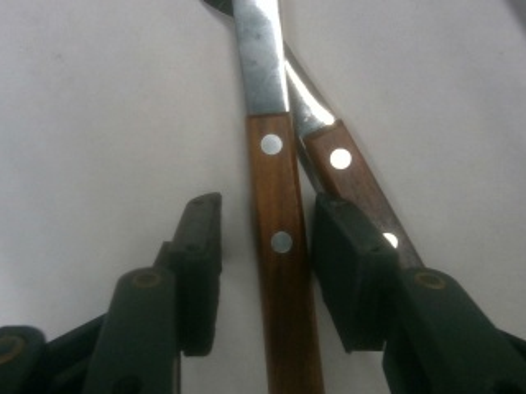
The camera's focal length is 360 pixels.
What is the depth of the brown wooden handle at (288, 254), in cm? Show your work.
Physical size ≈ 1.2 cm
Endpoints: (259, 258), (307, 252)
Size in pixels = √((307 − 259)² + (258 − 252)²) = 48 px
Distance = focal length × physical size ÷ size in pixels = 360 × 1.2 ÷ 48 = 9.0 cm
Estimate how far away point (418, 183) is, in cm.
10.8
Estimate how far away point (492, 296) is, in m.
0.106
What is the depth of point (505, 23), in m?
0.107
